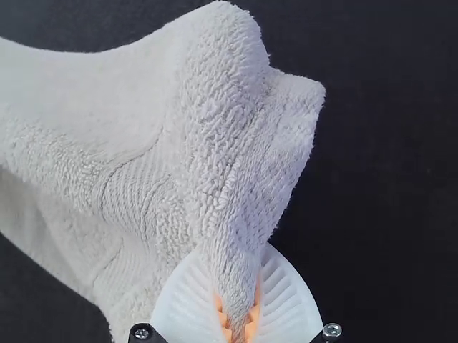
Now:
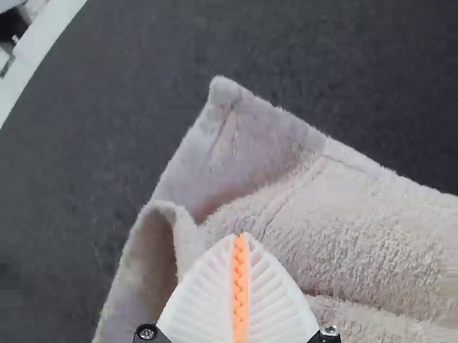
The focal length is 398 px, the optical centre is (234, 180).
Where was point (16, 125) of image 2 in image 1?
out of view
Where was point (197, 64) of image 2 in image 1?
out of view
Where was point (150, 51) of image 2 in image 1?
out of view
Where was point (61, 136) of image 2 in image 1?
out of view
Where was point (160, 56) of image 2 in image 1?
out of view
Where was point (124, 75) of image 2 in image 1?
out of view
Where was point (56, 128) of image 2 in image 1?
out of view
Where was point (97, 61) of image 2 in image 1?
out of view
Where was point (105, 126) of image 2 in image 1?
out of view
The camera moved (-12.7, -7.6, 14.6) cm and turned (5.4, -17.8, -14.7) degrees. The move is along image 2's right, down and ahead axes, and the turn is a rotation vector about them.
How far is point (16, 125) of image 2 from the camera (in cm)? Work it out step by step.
Match in image 1: out of view, so can't triangulate
Estimated depth ≈ 42.8 cm
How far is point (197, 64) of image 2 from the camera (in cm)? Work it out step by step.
Match in image 1: out of view, so can't triangulate
Estimated depth ≈ 29.8 cm
